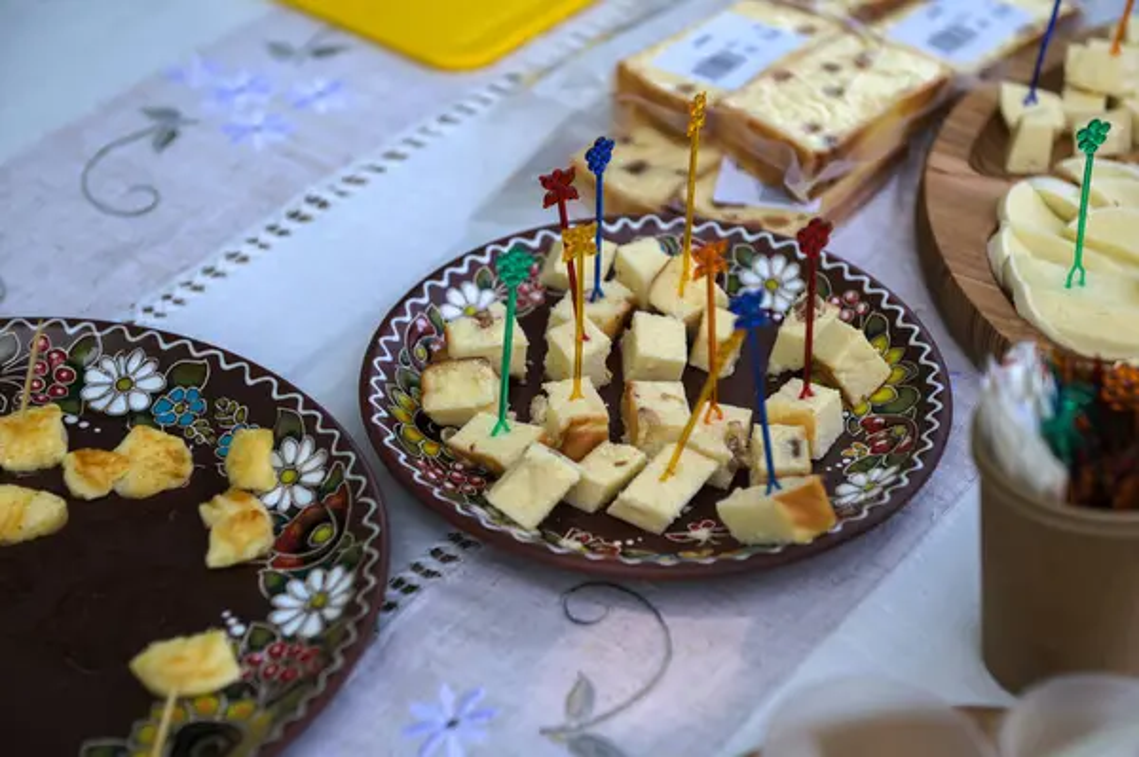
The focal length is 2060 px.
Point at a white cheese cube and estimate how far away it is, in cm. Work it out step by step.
Pixel: (659, 494)
Edge pixels: (619, 518), (707, 458)
Size in the image = √((707 − 619)² + (518 − 458)²) = 107 px
True size ≈ 3.9 cm
Depth = focal length × true size ÷ size in the image = 2060 × 3.9 ÷ 107 = 75.1 cm
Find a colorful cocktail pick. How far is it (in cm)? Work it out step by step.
Pixel: (691, 184)
Edge pixels: (682, 295), (699, 93)
Size in the image = √((699 − 682)² + (295 − 93)²) = 203 px
True size ≈ 8.0 cm
Depth = focal length × true size ÷ size in the image = 2060 × 8.0 ÷ 203 = 81.2 cm
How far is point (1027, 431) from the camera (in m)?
0.645
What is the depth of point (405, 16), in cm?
110.6
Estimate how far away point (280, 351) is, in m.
0.890
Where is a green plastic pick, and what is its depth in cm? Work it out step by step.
Pixel: (511, 279)
Edge pixels: (496, 435), (515, 247)
Size in the image = √((515 − 496)² + (435 − 247)²) = 189 px
True size ≈ 7.0 cm
Depth = focal length × true size ÷ size in the image = 2060 × 7.0 ÷ 189 = 76.3 cm
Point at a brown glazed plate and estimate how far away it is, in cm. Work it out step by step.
Pixel: (691, 539)
Edge pixels: (361, 403), (948, 420)
Size in the image = √((948 − 361)² + (420 − 403)²) = 587 px
True size ≈ 22.6 cm
Depth = focal length × true size ÷ size in the image = 2060 × 22.6 ÷ 587 = 79.3 cm
